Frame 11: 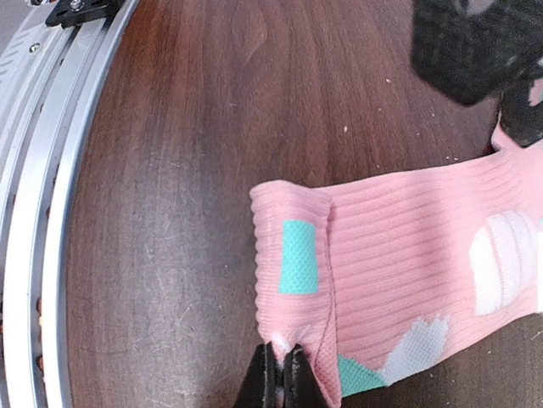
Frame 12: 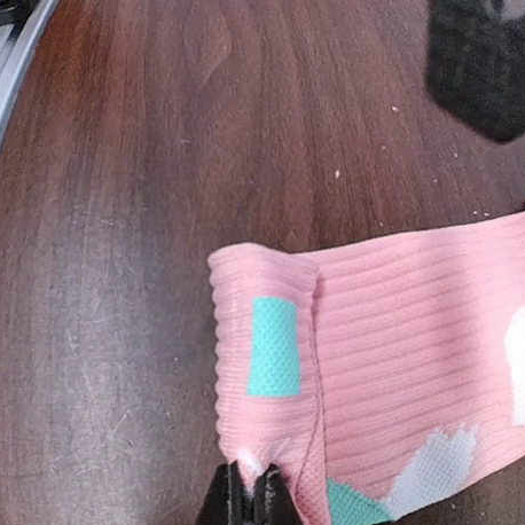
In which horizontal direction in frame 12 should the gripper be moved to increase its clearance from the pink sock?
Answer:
left
